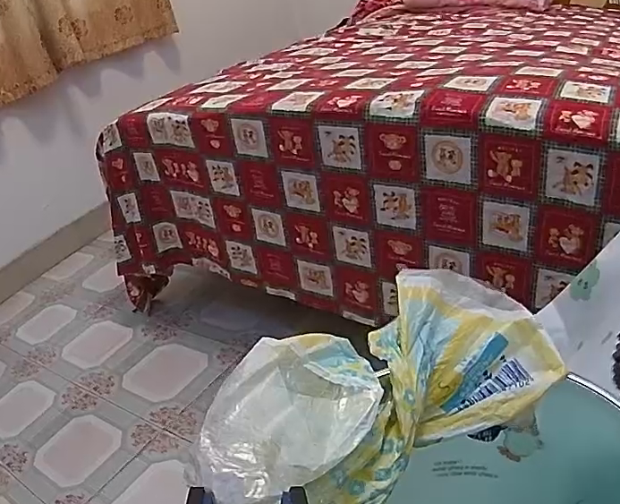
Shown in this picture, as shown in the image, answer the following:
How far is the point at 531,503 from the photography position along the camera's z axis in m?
0.315

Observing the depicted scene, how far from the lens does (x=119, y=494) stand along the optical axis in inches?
38.81

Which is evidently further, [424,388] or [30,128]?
[30,128]

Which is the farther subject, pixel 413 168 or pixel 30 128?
pixel 30 128

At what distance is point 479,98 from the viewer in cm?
79.7

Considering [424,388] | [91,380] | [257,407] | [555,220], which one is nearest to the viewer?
[257,407]

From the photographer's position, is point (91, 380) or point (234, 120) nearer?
point (234, 120)

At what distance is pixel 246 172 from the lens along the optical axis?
1.095 meters

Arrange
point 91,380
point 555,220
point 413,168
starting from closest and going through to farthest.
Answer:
1. point 555,220
2. point 413,168
3. point 91,380

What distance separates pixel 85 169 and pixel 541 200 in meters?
1.857

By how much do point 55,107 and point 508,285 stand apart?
1806 millimetres

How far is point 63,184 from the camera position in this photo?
6.715ft

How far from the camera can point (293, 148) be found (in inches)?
39.03

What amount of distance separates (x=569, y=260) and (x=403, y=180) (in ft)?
0.958

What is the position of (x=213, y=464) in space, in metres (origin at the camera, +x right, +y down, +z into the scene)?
(-0.023, 0.051, 0.124)

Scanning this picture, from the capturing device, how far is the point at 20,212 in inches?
74.82

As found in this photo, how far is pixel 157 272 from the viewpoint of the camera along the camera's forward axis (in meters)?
1.435

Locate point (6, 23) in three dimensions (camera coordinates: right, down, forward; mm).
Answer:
(-1033, -884, 1660)

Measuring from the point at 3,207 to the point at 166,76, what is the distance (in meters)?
0.963

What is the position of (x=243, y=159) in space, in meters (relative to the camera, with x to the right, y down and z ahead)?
(-0.126, -0.184, 1.078)

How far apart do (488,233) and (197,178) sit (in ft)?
2.089

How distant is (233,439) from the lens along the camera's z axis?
0.428 ft

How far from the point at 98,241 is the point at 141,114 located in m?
1.083
